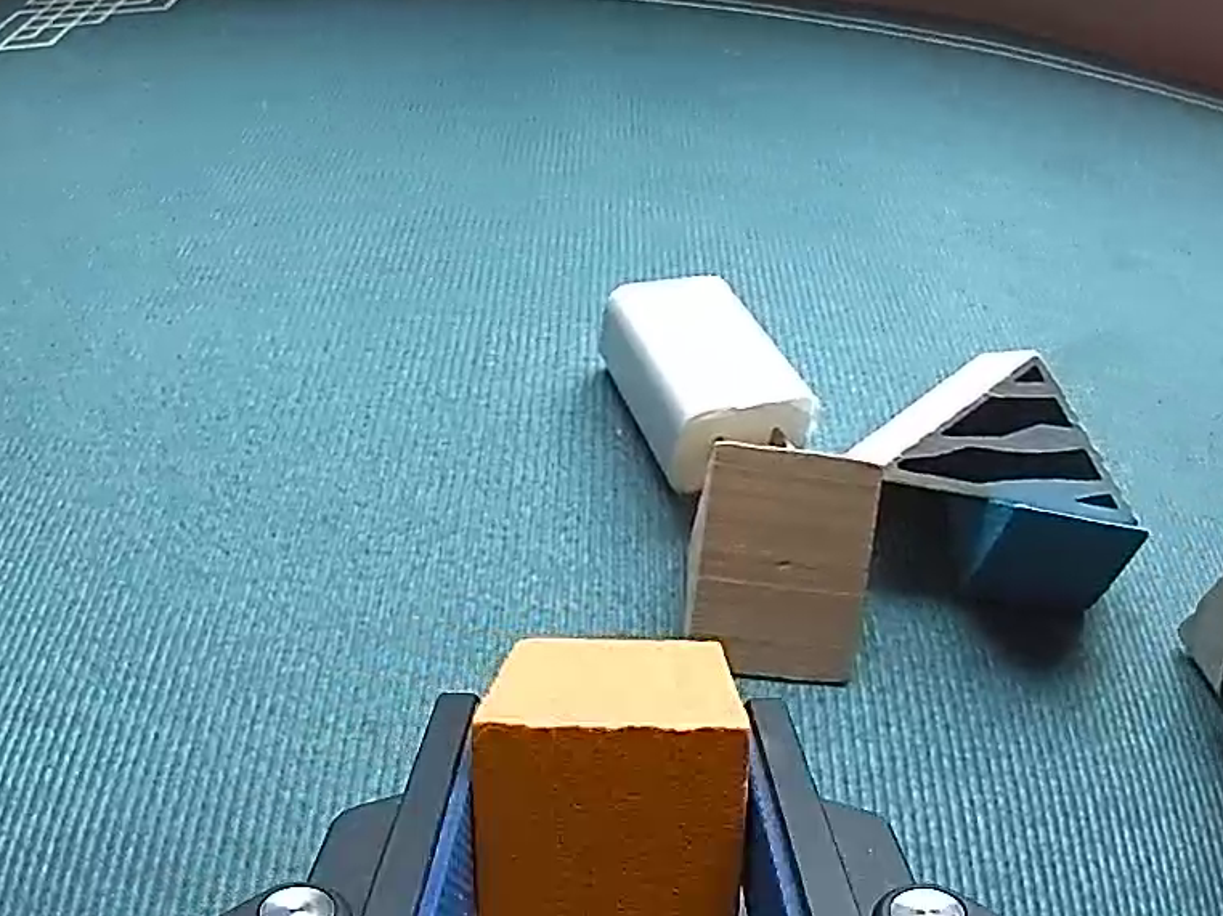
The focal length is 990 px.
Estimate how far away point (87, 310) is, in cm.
21.6
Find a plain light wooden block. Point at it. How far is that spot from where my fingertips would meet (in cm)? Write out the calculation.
Where the fingertips would meet: pixel (598, 720), depth ≈ 13.1 cm
Plain light wooden block: pixel (784, 526), depth ≈ 16.3 cm
Forward = object depth - fingertip depth = 16.3 - 13.1 = 3.2 cm
Right of the fingertips ≈ 3.1 cm
Down from the fingertips ≈ -2.4 cm
Total distance = √(forward² + right² + down²) = √(3.2² + 3.1² + (-2.4)²) = 5.1 cm
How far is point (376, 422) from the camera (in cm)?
19.9
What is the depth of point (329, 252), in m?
0.240
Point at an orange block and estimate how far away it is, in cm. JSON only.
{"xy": [605, 786], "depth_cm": 9.9}
